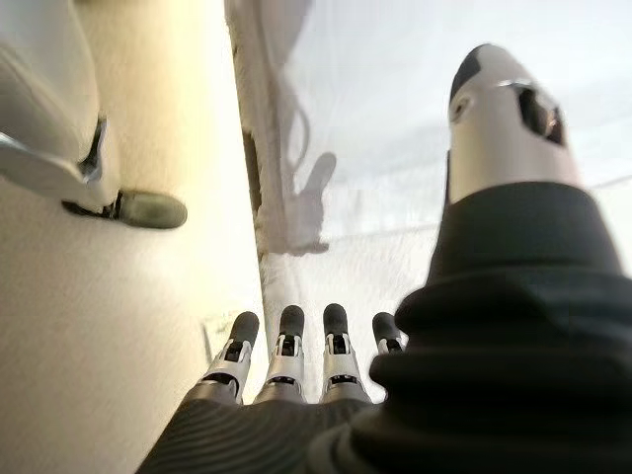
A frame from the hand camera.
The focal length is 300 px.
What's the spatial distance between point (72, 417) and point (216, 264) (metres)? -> About 0.350 metres apart.
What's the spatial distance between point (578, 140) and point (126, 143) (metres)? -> About 0.588 metres apart.
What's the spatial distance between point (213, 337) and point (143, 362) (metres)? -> About 0.124 metres apart.
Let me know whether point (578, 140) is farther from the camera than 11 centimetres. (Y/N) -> Y.
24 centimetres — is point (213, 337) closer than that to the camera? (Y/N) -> N.
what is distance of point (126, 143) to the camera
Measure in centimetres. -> Depth: 50.4 centimetres.
